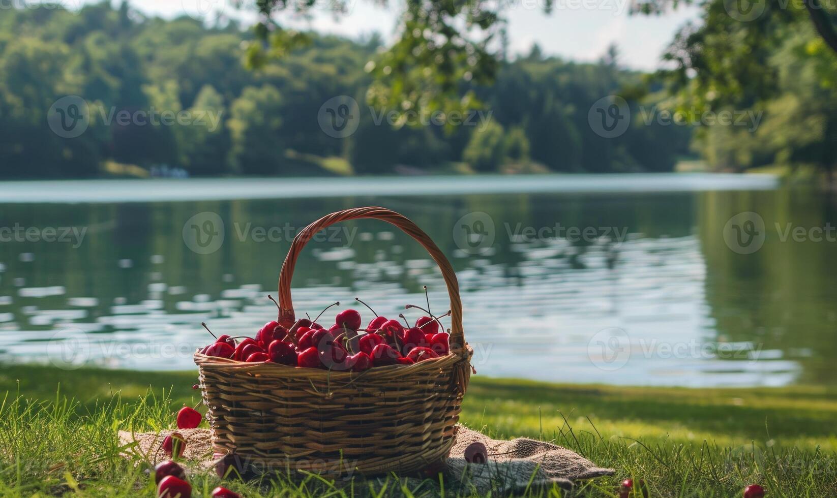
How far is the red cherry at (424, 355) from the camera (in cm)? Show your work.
Edge pixels: (405, 357), (434, 350)
True span: about 10.7 cm
Apparent span = sqrt((434 - 405)^2 + (357 - 350)^2) = 30 px
Focal length: about 800 px
Distance from the camera = focal length * true span / apparent span = 800 * 10.7 / 30 = 285.3 cm
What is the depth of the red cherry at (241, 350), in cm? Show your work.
Edge pixels: (233, 355), (258, 341)
True span: about 10.8 cm
Apparent span = sqrt((258 - 233)^2 + (355 - 341)^2) = 29 px
Distance from the camera = focal length * true span / apparent span = 800 * 10.8 / 29 = 297.9 cm
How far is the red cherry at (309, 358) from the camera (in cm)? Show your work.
Edge pixels: (297, 364), (322, 364)
True span: about 9.0 cm
Apparent span = 322 - 297 = 25 px
Distance from the camera = focal length * true span / apparent span = 800 * 9.0 / 25 = 288.0 cm
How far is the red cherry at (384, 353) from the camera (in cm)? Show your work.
Edge pixels: (369, 355), (400, 355)
True span: about 11.2 cm
Apparent span = 400 - 369 = 31 px
Distance from the camera = focal length * true span / apparent span = 800 * 11.2 / 31 = 289.0 cm
